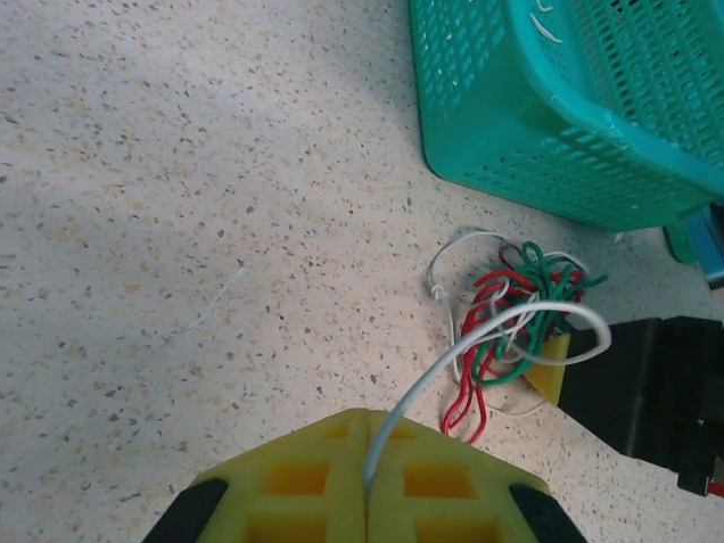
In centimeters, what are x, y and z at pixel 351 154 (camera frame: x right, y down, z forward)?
(-0.6, -6.5, 24.6)

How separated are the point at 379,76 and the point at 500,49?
107mm

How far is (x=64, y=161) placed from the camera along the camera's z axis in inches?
6.74

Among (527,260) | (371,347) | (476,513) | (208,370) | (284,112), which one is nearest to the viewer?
(476,513)

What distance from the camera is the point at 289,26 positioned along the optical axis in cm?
25.5

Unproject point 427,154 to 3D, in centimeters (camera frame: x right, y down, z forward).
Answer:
(3.9, -7.0, 26.5)

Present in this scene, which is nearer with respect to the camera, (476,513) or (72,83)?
(476,513)

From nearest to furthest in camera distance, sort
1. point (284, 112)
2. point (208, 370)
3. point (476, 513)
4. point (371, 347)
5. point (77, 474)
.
1. point (476, 513)
2. point (77, 474)
3. point (208, 370)
4. point (371, 347)
5. point (284, 112)

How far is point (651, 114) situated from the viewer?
358 millimetres

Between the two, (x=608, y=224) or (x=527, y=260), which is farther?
(x=608, y=224)

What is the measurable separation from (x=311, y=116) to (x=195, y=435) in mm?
168

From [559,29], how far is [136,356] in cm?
46.5

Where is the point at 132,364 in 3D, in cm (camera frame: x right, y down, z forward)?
(-8.3, 3.4, 15.9)

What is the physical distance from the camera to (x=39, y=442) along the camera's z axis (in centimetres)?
13.9

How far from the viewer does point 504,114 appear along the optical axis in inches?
7.81

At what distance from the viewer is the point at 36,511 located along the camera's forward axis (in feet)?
0.44

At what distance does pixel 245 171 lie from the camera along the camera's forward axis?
0.687ft

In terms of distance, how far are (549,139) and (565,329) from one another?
0.10 meters

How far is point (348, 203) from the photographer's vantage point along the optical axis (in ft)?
0.77

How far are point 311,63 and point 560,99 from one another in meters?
0.15

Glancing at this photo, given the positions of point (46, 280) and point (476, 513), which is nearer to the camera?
point (476, 513)

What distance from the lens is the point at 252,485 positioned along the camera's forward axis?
0.205ft

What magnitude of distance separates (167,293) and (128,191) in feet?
0.15
